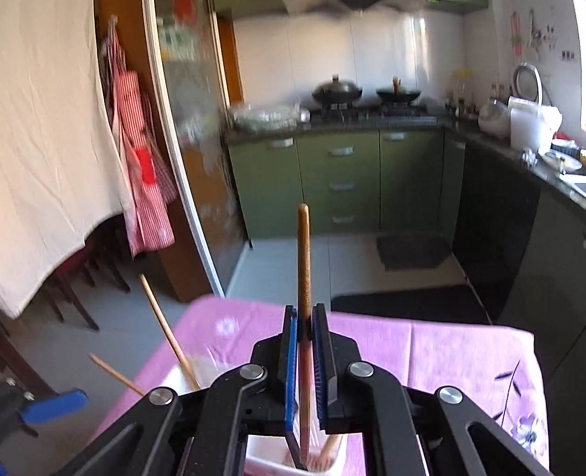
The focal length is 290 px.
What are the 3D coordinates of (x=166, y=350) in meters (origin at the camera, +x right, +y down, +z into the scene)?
(-0.209, 0.183, 0.414)

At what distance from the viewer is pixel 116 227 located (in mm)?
1881

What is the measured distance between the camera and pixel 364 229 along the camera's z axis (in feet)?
5.97

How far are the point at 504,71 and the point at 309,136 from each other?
1341mm

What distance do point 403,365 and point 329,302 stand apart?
1128 millimetres

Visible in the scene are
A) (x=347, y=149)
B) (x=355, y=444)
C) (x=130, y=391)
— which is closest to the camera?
(x=355, y=444)

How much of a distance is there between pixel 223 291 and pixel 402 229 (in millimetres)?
1177

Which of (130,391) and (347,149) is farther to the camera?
(347,149)

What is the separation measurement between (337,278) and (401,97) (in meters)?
1.17

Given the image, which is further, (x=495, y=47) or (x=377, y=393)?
(x=495, y=47)

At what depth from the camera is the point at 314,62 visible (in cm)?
173.5

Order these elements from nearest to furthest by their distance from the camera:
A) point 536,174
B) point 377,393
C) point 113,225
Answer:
point 377,393
point 536,174
point 113,225

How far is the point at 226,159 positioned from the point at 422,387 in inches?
63.94

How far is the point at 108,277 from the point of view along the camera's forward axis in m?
1.92

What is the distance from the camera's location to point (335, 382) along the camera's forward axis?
0.249 feet

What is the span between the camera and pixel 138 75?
0.91 m

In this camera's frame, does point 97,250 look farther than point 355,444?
Yes

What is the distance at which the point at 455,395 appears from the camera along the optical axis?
64 millimetres

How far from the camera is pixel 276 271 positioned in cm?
174.2

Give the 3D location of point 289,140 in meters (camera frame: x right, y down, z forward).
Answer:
(-0.020, -0.548, 1.558)

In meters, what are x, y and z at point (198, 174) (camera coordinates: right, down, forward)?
(-0.444, -0.298, 1.278)

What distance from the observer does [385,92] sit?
1.56m

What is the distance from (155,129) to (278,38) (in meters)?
1.25
